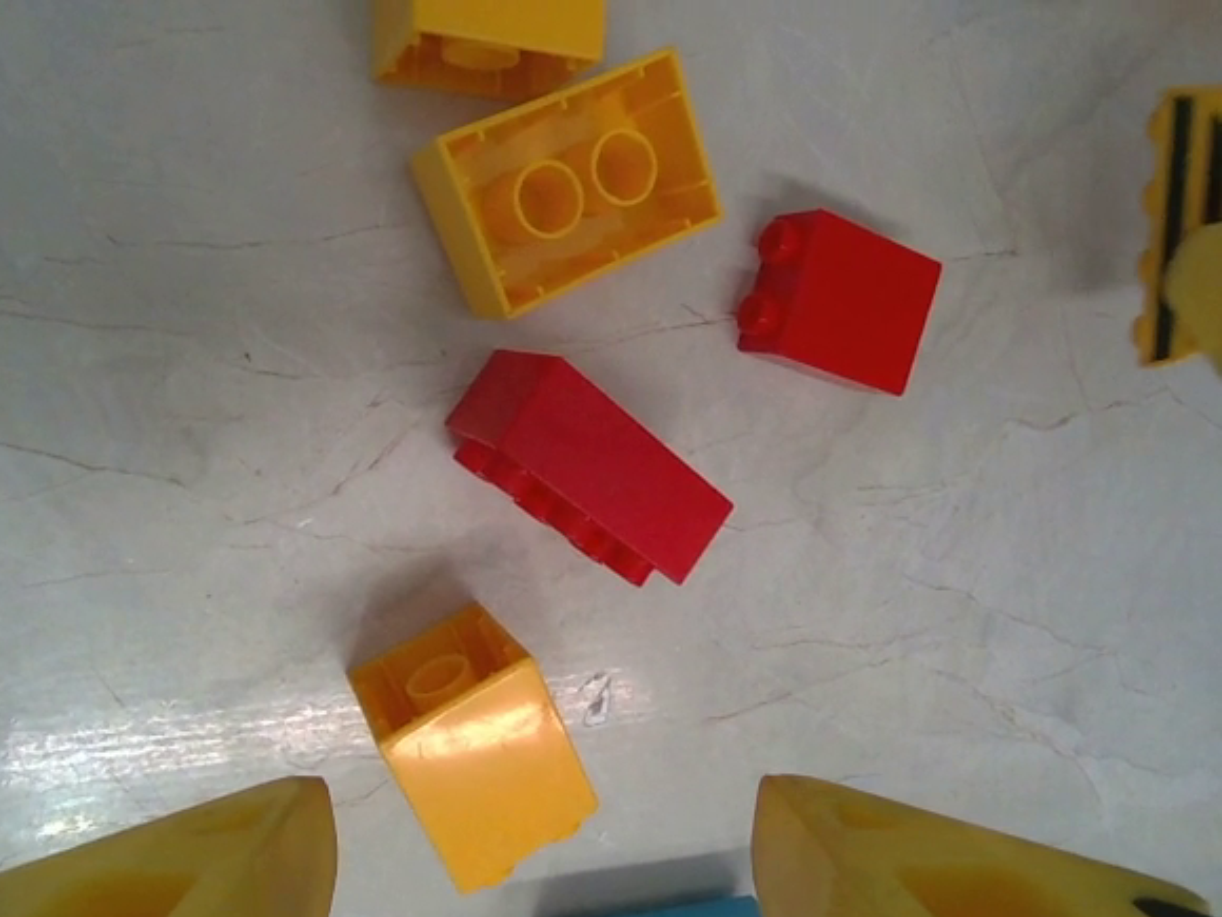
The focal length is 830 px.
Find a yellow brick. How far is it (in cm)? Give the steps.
Position in the image: (563, 188)
Endpoints: (443, 239), (701, 140)
Span in pixels = sqrt((701 - 443)^2 + (239 - 140)^2) = 276 px
Actual span ≈ 5.0 cm
Depth = focal length * actual span / span in pixels = 830 * 5.0 / 276 = 15.0 cm
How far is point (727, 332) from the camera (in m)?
0.188
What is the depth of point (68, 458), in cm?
14.3
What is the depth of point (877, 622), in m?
0.226
